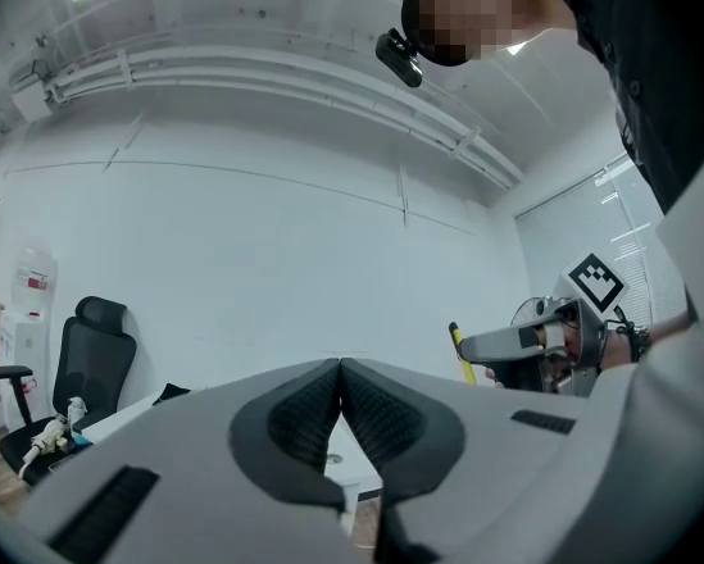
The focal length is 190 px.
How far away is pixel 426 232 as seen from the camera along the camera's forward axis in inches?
64.17

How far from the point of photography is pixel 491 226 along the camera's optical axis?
2.186m

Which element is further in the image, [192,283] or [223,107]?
[223,107]

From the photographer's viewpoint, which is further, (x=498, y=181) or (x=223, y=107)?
(x=498, y=181)

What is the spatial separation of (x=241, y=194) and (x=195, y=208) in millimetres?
308

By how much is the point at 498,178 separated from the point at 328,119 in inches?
78.38

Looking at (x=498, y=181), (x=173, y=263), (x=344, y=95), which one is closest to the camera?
(x=173, y=263)

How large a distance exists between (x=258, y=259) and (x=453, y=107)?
2.357 m

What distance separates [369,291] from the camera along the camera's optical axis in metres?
1.284

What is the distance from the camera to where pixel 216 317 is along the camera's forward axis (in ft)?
2.902

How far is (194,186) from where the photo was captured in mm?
932

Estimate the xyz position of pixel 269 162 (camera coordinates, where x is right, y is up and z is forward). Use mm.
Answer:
(-589, 868, 1174)

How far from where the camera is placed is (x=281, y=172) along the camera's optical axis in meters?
1.196

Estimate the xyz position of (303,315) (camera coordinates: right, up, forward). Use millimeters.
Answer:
(-276, -197, 1080)

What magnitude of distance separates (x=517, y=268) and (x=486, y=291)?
0.555 meters

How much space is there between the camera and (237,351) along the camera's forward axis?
896mm

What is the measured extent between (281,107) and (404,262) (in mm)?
1815

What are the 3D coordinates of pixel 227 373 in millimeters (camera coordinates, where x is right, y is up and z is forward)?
(-632, -490, 849)

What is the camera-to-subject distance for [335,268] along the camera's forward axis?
4.004 ft

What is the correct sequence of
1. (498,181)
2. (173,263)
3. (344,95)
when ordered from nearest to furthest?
(173,263) → (344,95) → (498,181)

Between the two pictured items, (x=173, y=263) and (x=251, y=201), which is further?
(x=251, y=201)

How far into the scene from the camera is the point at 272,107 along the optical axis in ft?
4.210

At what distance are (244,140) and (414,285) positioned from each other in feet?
5.684
